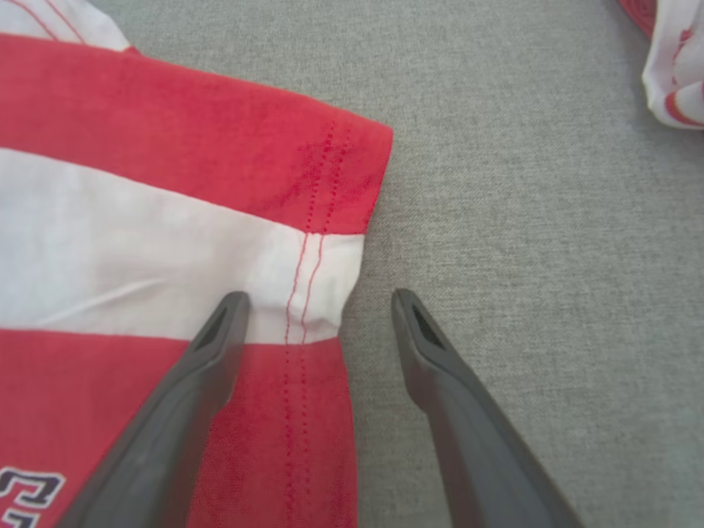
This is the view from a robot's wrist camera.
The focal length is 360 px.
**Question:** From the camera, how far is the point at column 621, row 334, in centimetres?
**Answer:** 11.0 cm

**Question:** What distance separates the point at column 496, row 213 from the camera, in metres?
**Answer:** 0.126 m

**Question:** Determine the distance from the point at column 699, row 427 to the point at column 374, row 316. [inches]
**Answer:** 3.9 in

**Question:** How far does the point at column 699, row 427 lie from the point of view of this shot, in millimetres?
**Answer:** 100 mm

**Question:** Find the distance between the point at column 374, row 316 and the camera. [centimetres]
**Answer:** 11.4 cm

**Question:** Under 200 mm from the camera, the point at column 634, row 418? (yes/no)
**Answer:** yes

